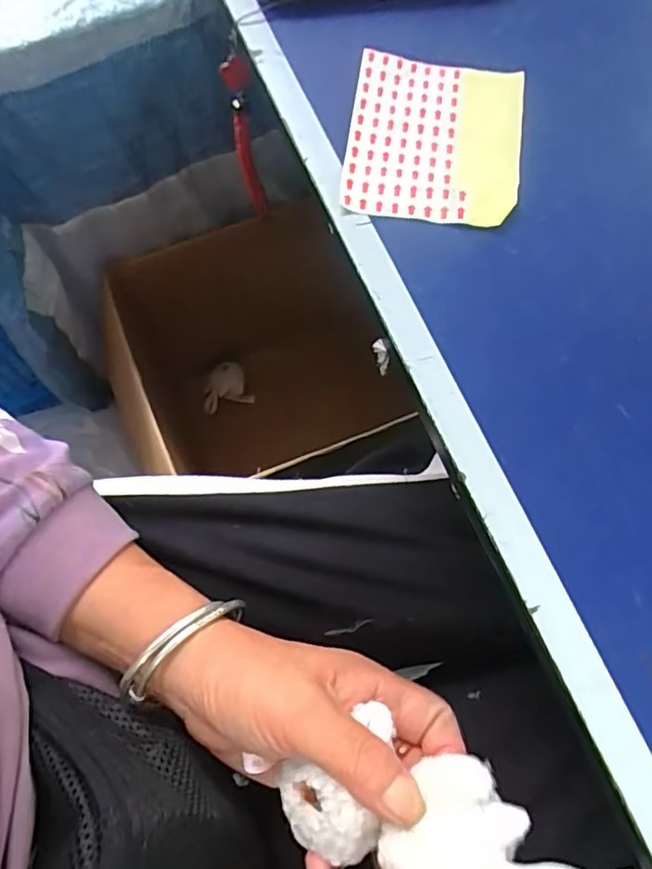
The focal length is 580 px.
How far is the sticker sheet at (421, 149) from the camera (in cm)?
33.9
